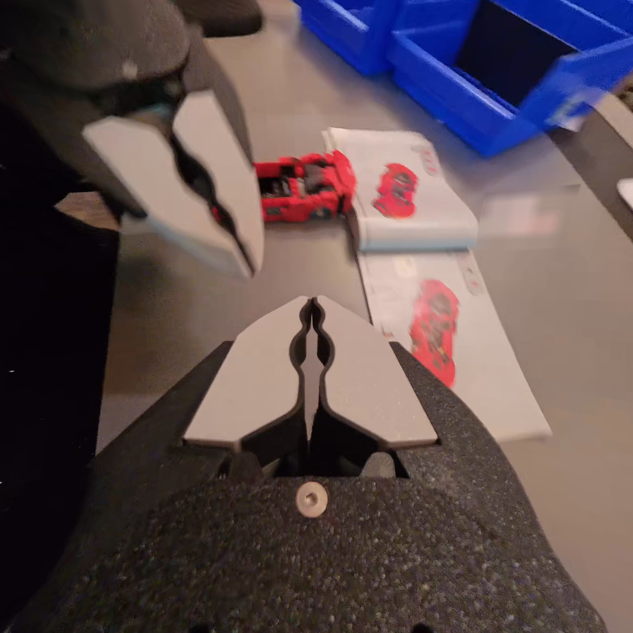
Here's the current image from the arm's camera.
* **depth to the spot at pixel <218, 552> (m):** 0.04
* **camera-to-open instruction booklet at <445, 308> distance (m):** 0.25
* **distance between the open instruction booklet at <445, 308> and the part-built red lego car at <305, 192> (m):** 0.19
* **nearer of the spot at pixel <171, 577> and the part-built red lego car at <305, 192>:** spot at pixel <171, 577>
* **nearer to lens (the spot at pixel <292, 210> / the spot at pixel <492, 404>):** spot at pixel <492, 404>
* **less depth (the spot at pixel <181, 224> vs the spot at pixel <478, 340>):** spot at pixel <181, 224>
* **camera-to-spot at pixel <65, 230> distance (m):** 0.24
